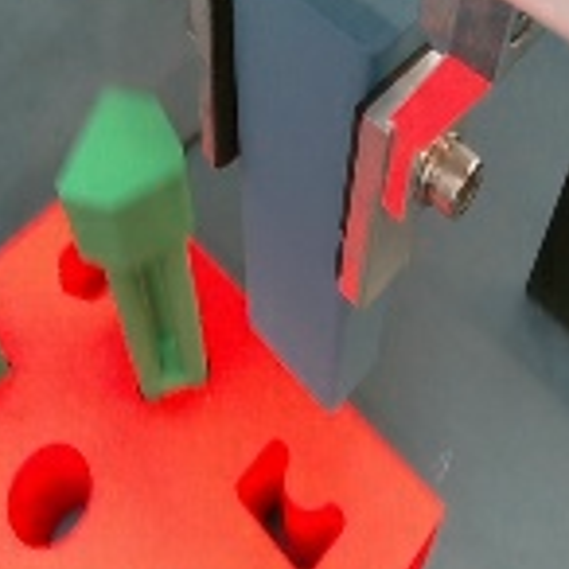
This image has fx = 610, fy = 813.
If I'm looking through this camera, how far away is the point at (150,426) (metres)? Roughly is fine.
0.27
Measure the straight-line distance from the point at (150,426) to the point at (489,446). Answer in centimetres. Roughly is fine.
17
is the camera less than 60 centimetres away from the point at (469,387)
yes
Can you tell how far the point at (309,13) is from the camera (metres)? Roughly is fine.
0.12
